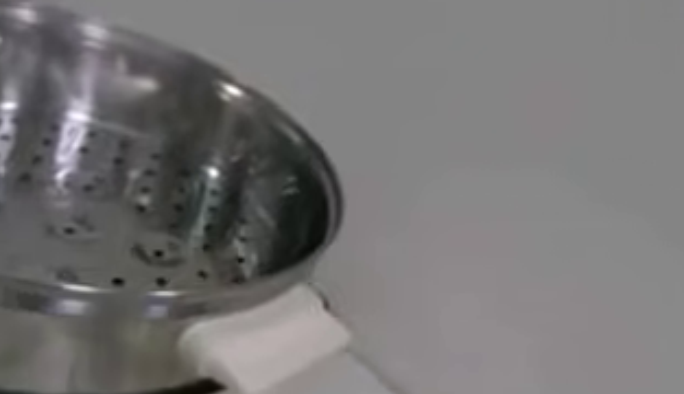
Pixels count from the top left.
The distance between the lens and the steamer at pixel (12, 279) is 30 centimeters.
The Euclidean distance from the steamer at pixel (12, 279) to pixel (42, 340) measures 3 centimeters.
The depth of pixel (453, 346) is 60 centimeters.
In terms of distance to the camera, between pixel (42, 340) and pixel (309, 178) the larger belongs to pixel (309, 178).
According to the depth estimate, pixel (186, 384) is 35 centimeters from the camera.
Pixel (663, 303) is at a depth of 47 centimeters.
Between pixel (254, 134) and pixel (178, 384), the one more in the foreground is pixel (178, 384).
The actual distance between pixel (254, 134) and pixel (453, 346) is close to 24 centimeters.
